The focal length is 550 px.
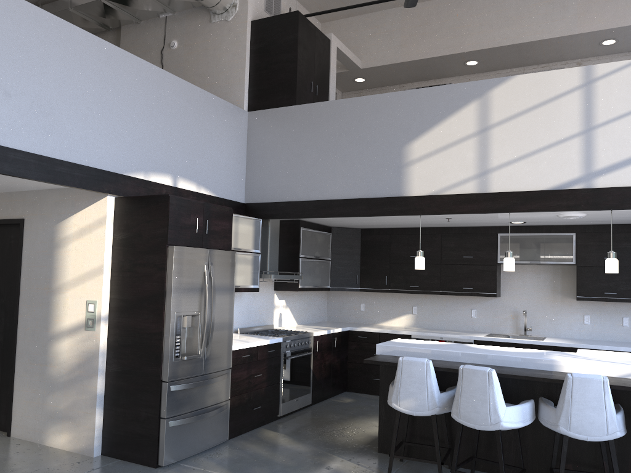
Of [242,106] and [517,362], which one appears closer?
[517,362]

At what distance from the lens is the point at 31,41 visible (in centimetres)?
403

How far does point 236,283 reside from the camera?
5.71 metres

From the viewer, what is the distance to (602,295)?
6.43 metres

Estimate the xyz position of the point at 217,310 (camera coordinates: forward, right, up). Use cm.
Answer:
(488, -88, -59)

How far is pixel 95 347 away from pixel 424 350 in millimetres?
2815

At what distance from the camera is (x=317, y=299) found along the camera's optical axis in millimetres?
8131

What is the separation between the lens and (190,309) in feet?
15.0

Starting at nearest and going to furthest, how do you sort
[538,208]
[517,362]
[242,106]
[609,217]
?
[517,362]
[538,208]
[609,217]
[242,106]

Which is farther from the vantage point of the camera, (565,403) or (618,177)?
(618,177)

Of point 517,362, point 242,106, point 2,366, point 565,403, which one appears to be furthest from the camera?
point 242,106

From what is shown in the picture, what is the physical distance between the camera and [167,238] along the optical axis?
442 centimetres

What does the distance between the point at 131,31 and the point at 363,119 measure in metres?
3.80

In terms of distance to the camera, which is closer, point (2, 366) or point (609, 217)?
point (2, 366)

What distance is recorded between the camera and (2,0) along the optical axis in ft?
12.6

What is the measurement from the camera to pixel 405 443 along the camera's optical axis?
15.2ft

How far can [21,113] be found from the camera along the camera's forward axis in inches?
156

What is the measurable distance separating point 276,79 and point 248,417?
12.4 feet

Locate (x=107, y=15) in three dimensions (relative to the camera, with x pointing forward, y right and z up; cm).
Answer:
(718, -273, 302)

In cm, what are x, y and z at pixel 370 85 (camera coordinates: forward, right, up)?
(863, 86, 252)

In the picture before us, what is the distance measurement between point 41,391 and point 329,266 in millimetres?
3998

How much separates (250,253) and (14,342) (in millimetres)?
2401

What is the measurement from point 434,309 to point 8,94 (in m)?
5.75
